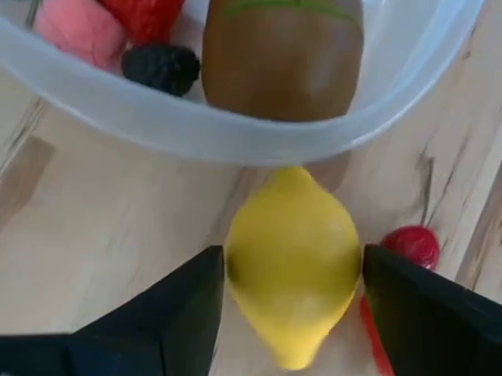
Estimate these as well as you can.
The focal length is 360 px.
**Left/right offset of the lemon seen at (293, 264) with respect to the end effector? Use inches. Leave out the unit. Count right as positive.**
-0.1

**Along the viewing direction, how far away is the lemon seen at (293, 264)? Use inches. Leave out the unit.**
3.7

